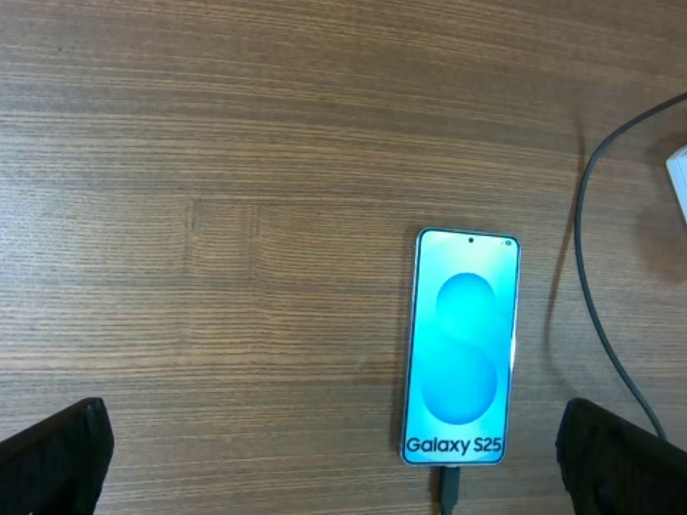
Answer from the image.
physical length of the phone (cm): 14.6
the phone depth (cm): 29.1
